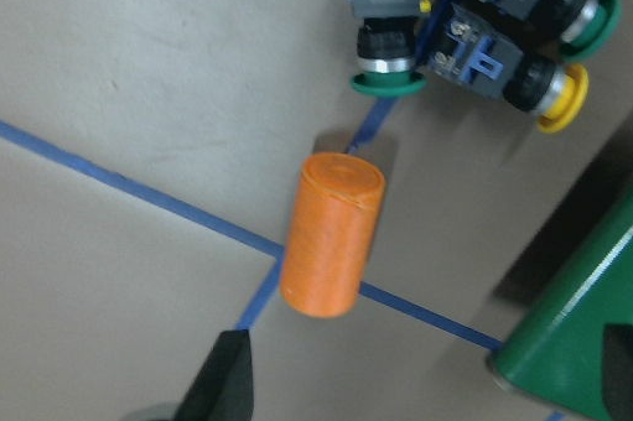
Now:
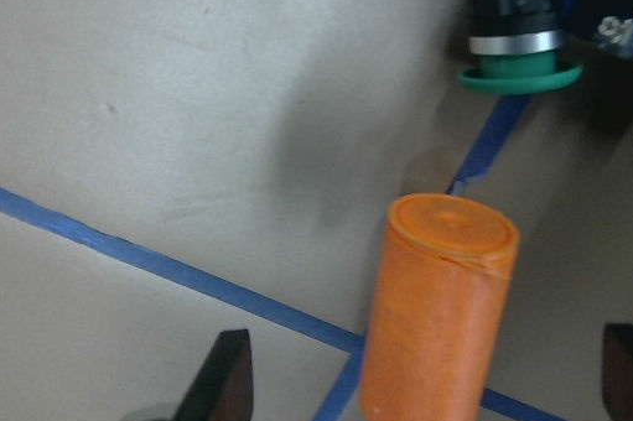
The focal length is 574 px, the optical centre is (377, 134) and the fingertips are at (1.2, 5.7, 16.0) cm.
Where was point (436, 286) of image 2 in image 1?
[327, 213]
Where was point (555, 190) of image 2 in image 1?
[416, 154]
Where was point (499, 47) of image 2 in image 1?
[374, 66]
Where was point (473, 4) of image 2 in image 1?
[359, 37]
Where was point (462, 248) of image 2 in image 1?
[345, 190]
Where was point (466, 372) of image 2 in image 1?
[346, 267]
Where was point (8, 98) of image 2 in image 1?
[40, 74]
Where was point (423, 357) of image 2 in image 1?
[319, 257]
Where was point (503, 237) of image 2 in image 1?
[374, 183]
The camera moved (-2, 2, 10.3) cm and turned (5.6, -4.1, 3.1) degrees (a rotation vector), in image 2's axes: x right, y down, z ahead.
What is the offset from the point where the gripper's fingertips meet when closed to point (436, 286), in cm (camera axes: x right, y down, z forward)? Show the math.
In image 1: (327, 213)
Lens distortion: small
With the camera's turn undone = (327, 213) rotated by (-5.6, 4.1, -3.1) degrees = (374, 272)
Parallax in x = 374 − 436 = -62 px
Pixels from centre = 374 − 377 = -3 px
Depth = (focal length × move right − pixels from centre × move ahead) / parallax = (574 × (-2) − (-3) × 10.3) / (-62) = (-1148 − (-30.9)) / (-62) = -1117.1 / (-62) = 18.0 cm
Right of the camera = (x − centre x) × depth / focal length = (436 − 377) × 18.0 / 574 = 1.9 cm
Down from the camera = (y − centre y) × depth / focal length = (286 − 134) × 18.0 / 574 = 4.8 cm
Offset = (right, down, depth) − fingertips = (1.9, 4.8, 18.0) − (1.2, 5.7, 16.0) = (0.7, -0.9, 2.0) cm
Would the fingertips close on that exact spot? no
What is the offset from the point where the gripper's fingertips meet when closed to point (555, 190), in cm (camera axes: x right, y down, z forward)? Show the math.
In image 1: (416, 154)
Lens distortion: small
With the camera's turn undone = (416, 154) rotated by (-5.6, 4.1, -3.1) degrees = (461, 208)
Parallax in x = 461 − 555 = -94 px
Pixels from centre = 461 − 377 = 84 px
Depth = (focal length × move right − pixels from centre × move ahead) / parallax = (574 × (-2) − 84 × 10.3) / (-94) = (-1148 − 865.2) / (-94) = -2013.2 / (-94) = 21.4 cm
Right of the camera = (x − centre x) × depth / focal length = (555 − 377) × 21.4 / 574 = 6.6 cm
Down from the camera = (y − centre y) × depth / focal length = (190 − 134) × 21.4 / 574 = 2.1 cm
Offset = (right, down, depth) − fingertips = (6.6, 2.1, 21.4) − (1.2, 5.7, 16.0) = (5.4, -3.6, 5.4) cm
Would the fingertips close on that exact spot? no
